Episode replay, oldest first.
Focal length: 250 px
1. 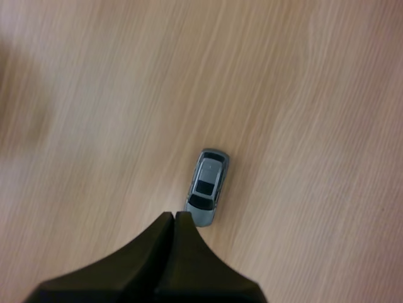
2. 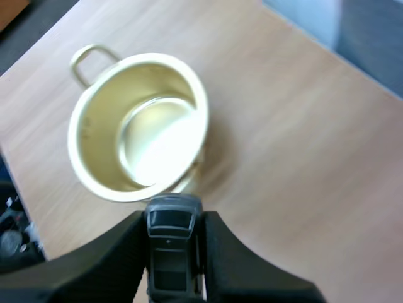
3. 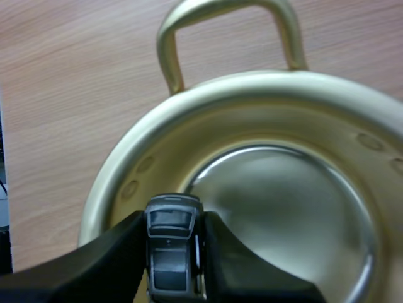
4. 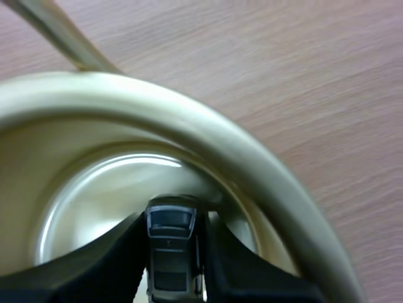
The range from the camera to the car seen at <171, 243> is one hundred one millimetres.
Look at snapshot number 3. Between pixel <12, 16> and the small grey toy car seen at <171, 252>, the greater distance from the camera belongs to pixel <12, 16>.
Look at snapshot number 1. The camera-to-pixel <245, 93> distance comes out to two hundred eighteen millimetres.
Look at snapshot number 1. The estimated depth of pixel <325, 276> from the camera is two hundred twenty-four millimetres.
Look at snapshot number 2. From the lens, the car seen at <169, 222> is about one hundred four millimetres away.
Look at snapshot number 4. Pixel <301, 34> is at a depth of one hundred twenty-eight millimetres.
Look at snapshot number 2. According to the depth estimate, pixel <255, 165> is two hundred eighty-two millimetres from the camera.
